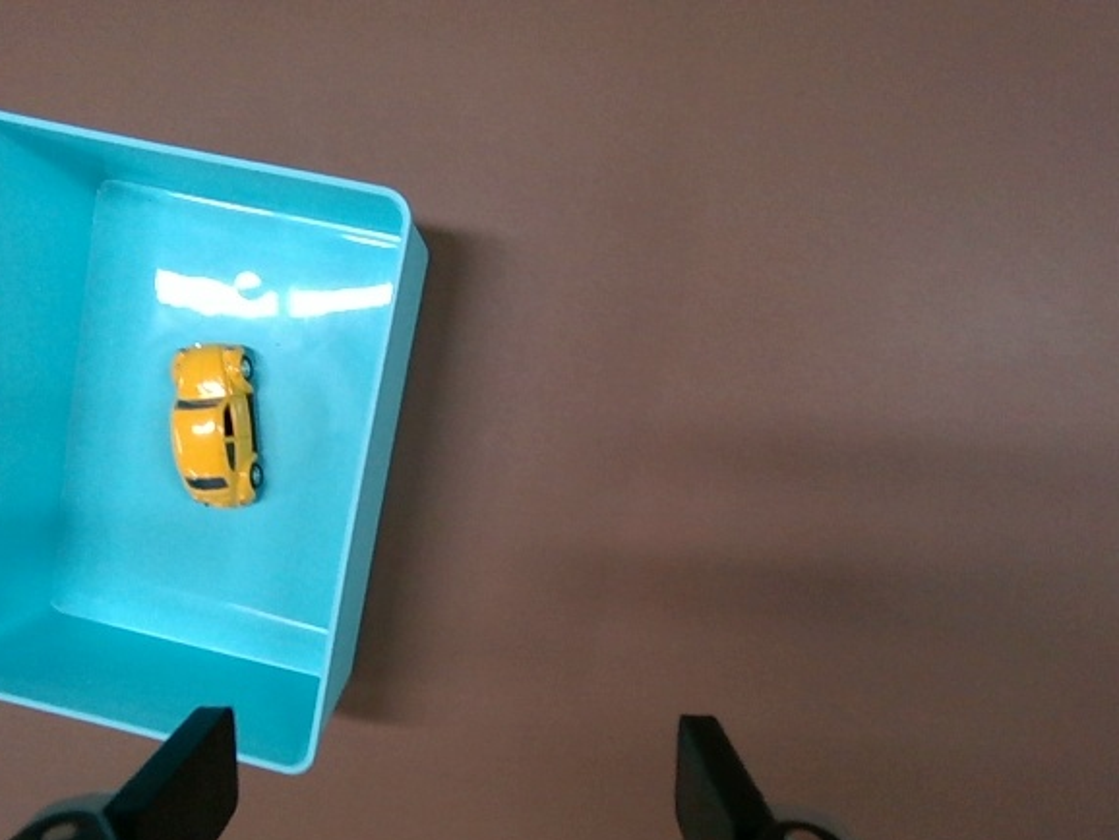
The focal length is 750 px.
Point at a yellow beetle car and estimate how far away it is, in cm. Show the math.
Position in the image: (213, 411)
Edges: (207, 346), (221, 506)
Span in pixels = sqrt((221 - 207)**2 + (506 - 346)**2) = 161 px
Real span ~ 10.1 cm
Distance = focal length * real span / span in pixels = 750 * 10.1 / 161 = 47.0 cm
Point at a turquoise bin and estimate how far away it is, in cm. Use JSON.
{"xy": [88, 595], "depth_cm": 52.2}
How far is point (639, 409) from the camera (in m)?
0.47
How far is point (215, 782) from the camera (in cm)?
14.2
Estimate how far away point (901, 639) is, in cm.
48.0
